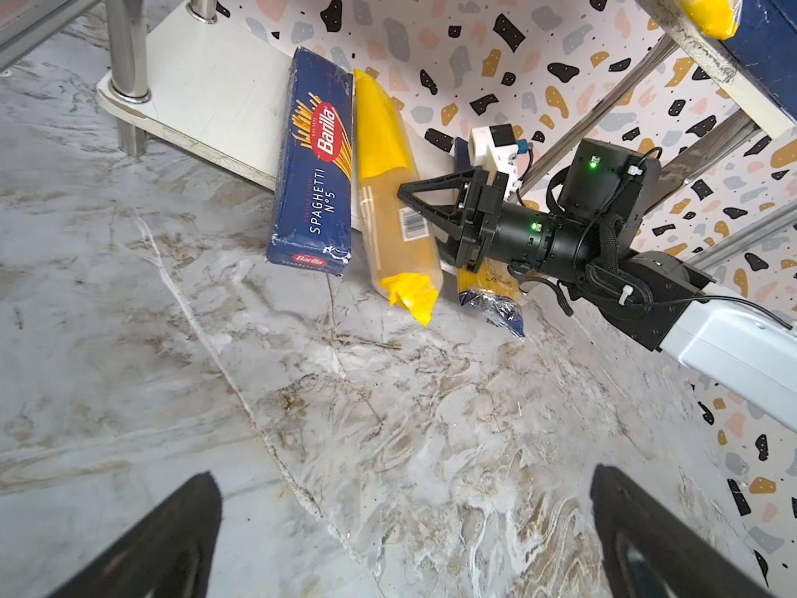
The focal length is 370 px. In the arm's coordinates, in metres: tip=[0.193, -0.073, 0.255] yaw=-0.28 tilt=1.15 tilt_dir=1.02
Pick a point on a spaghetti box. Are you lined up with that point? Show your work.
Spaghetti box: pixel (313, 204)
Spot straight below the gripper: (226, 542)
Offset right in the picture ≈ -0.004 m
Offset up in the picture ≈ 0.226 m
Picture right, in the arm's axes = (cos(yaw), sin(yaw)) = (cos(-0.28), sin(-0.28)) = (0.961, -0.276)
Picture up, in the arm's axes = (-sin(yaw), cos(yaw)) = (0.276, 0.961)
Move = offset right * picture right + offset up * picture up = -0.004 * (0.961, -0.276) + 0.226 * (0.276, 0.961) = (0.059, 0.218) m
New position = tip + move = (0.193, -0.073) + (0.059, 0.218) = (0.252, 0.145) m
Distance to move = sqrt(0.059^2 + 0.218^2) = 0.226 m
Lined up (within 0.02 m)? 0.226 >= 0.02, so no
